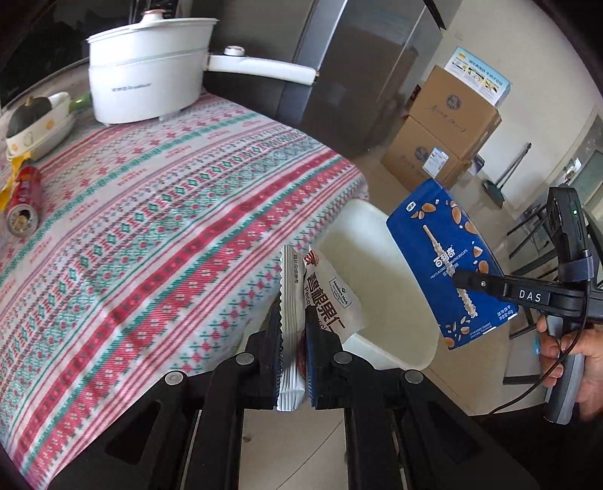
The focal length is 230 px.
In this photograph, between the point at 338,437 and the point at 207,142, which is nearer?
the point at 207,142

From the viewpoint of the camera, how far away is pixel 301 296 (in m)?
0.126

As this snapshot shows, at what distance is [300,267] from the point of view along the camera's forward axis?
139 mm

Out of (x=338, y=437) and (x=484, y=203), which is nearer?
(x=338, y=437)

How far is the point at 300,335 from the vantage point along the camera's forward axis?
10.9 cm

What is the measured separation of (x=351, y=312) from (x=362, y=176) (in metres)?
0.260

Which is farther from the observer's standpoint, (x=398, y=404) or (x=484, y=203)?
(x=484, y=203)

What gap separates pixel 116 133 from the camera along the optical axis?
244 mm

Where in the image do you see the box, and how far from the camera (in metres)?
(448, 264), 0.185 metres

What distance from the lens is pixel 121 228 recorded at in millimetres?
173

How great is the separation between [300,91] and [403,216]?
14.93 inches

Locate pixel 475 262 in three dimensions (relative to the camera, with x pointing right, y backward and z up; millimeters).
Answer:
(163, -162, -7)

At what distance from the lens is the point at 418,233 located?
0.209 meters

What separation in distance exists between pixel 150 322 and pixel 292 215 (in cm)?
16.8

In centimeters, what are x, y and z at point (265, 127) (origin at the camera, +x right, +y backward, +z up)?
(-4.8, -33.6, 20.7)

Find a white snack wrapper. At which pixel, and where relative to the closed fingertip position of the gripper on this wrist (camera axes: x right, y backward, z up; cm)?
(323,297), offset (1.8, -1.2, 0.8)

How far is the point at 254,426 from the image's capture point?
0.352m

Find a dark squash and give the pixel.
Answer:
(28,112)

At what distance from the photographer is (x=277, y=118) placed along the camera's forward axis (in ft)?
1.625

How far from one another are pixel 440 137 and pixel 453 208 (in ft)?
2.903
